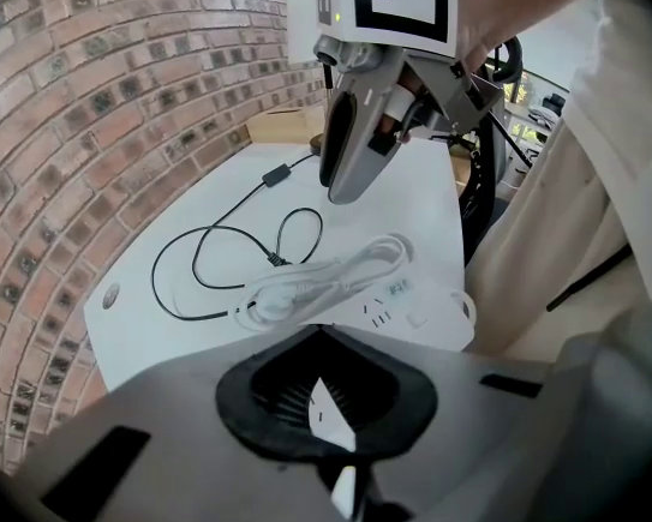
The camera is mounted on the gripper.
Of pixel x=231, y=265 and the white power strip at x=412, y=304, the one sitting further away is pixel x=231, y=265.
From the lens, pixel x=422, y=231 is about 0.240 m away.
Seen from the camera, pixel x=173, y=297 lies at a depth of 0.213 m.
